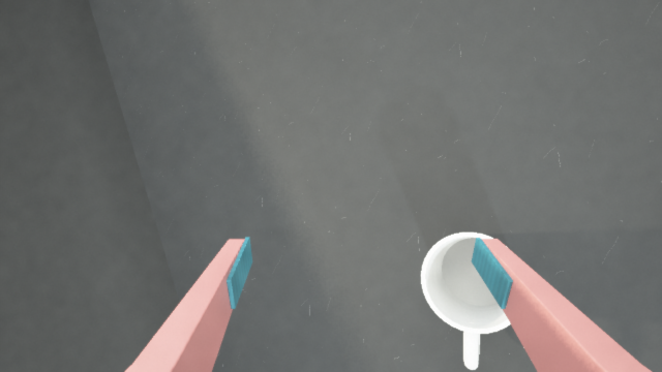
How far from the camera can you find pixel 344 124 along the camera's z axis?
0.408 metres

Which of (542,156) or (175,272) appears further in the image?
(175,272)

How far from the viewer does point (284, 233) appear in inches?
16.63

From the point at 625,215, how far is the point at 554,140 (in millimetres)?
84

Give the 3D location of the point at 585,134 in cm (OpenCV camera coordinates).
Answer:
(23.3, -4.7, 29.6)

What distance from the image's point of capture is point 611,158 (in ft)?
0.935

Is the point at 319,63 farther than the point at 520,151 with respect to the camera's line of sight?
Yes

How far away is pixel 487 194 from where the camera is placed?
1.063 ft

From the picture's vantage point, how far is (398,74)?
386 millimetres

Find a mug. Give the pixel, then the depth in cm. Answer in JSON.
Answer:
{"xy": [461, 292], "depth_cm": 31.7}

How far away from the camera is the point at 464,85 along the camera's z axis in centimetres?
35.0

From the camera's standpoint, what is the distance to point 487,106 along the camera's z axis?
337 mm

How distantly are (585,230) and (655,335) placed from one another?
0.090 metres

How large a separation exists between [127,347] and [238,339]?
23.0 cm

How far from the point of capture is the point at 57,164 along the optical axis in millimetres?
607

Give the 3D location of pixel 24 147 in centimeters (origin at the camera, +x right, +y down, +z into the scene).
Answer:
(-54.4, -6.9, 57.6)

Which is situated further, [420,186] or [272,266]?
[272,266]

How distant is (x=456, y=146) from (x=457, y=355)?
0.210 metres
